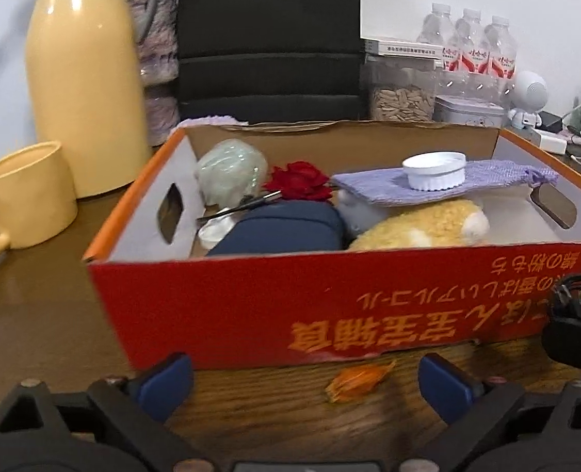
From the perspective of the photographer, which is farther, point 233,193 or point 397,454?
point 233,193

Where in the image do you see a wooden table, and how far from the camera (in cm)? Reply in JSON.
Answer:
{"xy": [23, 333], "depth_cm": 20.9}

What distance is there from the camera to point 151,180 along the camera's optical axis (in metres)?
0.24

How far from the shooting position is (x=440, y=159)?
0.23 m

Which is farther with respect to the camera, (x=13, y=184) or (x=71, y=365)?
(x=13, y=184)

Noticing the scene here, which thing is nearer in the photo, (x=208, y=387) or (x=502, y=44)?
(x=208, y=387)

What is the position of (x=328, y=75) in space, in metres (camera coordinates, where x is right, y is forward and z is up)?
(0.052, 0.505, 0.227)

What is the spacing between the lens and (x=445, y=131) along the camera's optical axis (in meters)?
0.35

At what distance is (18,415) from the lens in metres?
0.07

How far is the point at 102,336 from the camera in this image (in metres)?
0.21

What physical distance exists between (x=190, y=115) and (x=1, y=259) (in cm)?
33.0

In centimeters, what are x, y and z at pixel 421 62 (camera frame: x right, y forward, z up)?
(18.0, 48.0, 24.9)

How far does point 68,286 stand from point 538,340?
1.060 ft

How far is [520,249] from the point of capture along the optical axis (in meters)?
0.15

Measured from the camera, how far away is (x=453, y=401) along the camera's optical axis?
4.19 inches

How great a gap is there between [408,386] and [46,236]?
1.087 ft

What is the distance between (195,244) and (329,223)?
0.11 metres

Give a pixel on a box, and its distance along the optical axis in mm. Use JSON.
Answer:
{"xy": [359, 302], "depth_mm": 162}

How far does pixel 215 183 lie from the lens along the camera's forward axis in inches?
12.33
